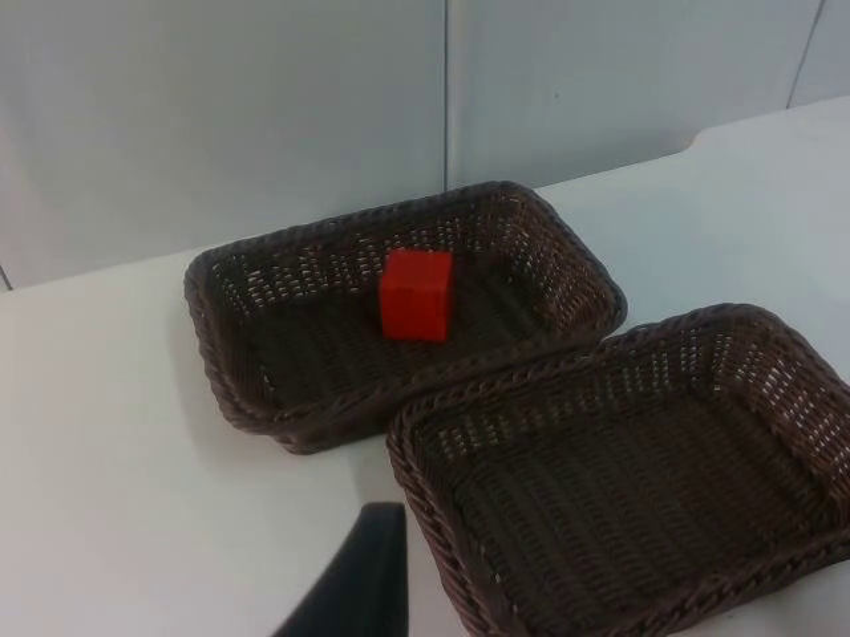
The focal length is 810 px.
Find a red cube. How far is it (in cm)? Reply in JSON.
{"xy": [415, 296], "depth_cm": 57.9}
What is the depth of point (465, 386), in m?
0.526
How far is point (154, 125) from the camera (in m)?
0.624
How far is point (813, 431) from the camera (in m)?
0.538
